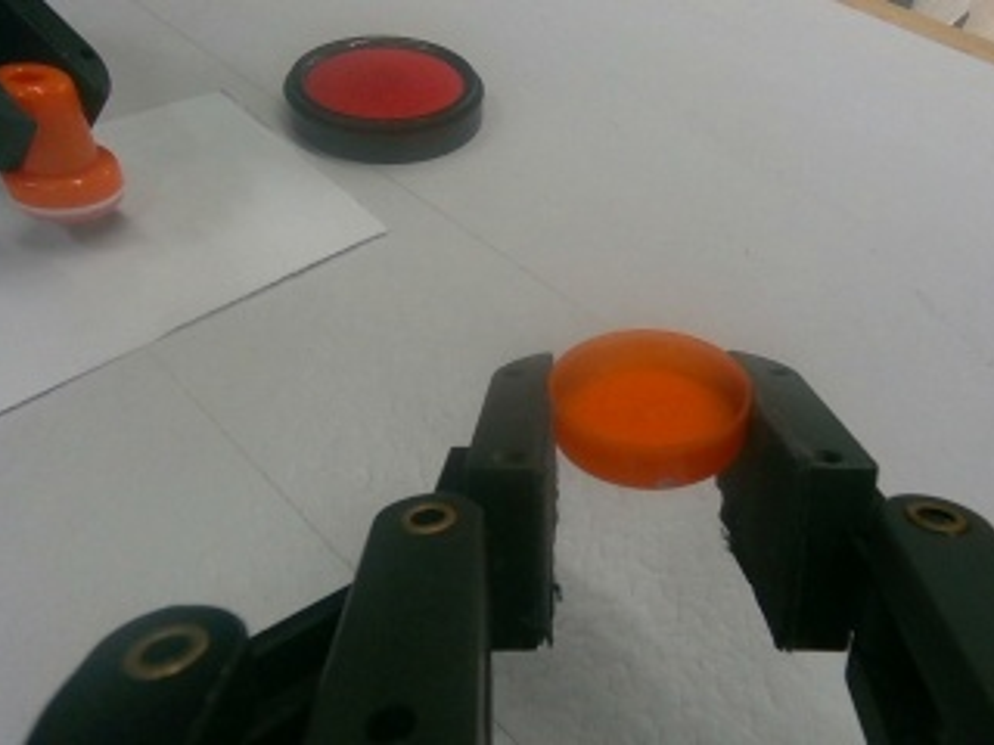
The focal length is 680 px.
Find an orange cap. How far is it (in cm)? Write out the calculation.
Position in the image: (66, 181)
Opposite edges: (53, 70), (67, 221)
Apparent span = √((67 − 53)² + (221 − 70)²) = 152 px
True span ≈ 3.6 cm
Depth = focal length × true span / apparent span = 680 × 3.6 / 152 = 16.1 cm
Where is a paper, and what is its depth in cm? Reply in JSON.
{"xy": [48, 296], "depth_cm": 17.4}
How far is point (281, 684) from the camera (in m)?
0.062
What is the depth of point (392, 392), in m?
0.166
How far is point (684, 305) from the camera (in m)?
0.198
